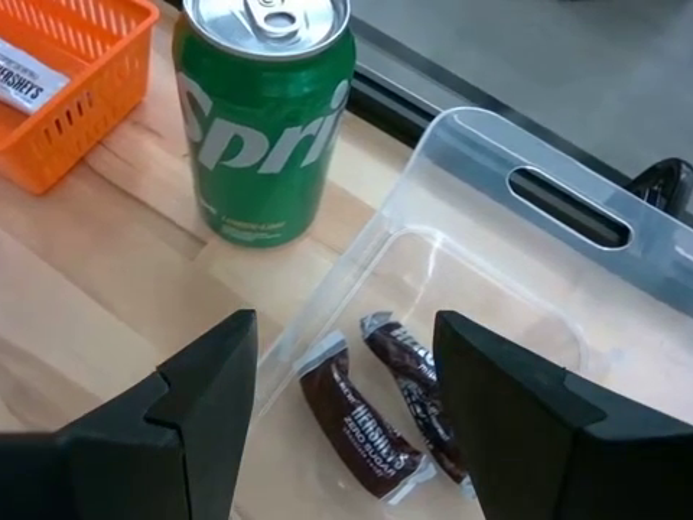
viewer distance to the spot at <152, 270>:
0.229 m
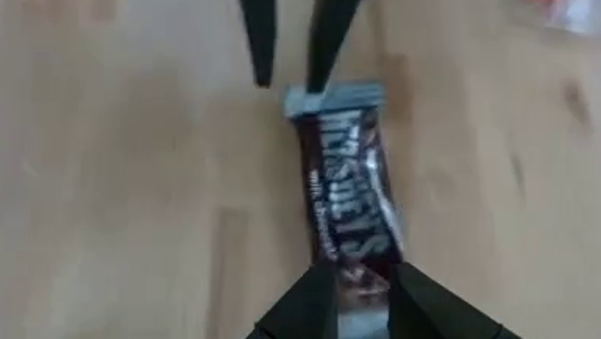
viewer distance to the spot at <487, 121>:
0.178 m
